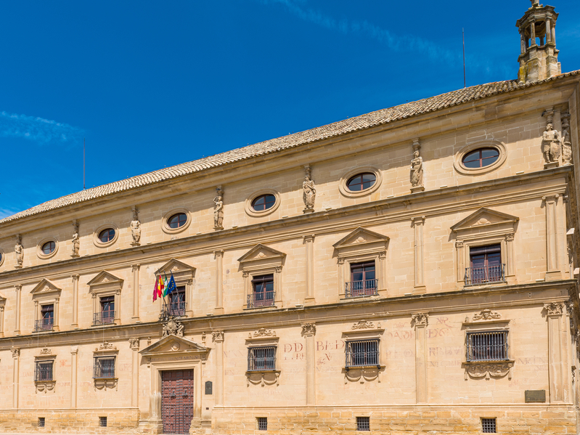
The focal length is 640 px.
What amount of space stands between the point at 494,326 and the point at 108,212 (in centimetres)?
2300

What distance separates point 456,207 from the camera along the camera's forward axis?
27.1 metres

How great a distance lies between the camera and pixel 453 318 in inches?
1029

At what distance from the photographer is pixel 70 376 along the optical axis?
121ft

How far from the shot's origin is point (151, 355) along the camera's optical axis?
33.8m

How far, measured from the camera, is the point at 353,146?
29.8 metres

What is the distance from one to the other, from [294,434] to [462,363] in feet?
28.1

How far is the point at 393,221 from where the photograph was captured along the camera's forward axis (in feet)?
93.2

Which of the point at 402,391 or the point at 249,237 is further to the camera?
the point at 249,237

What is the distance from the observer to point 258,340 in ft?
101

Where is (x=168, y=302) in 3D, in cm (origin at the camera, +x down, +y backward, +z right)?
(456, -3420, -654)

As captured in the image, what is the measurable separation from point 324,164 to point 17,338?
75.5 feet

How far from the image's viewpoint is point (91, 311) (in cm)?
3697

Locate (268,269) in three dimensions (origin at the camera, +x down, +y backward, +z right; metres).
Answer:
(2.53, -31.35, -1.04)

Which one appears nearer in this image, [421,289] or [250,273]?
[421,289]

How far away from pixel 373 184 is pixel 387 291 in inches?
199

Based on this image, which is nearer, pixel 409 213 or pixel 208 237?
pixel 409 213

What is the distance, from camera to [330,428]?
2806 cm

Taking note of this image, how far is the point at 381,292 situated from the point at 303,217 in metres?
5.33

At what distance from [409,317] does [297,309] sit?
5.34 metres

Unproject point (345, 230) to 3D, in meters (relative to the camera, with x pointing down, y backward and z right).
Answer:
(0.61, -29.65, 2.56)
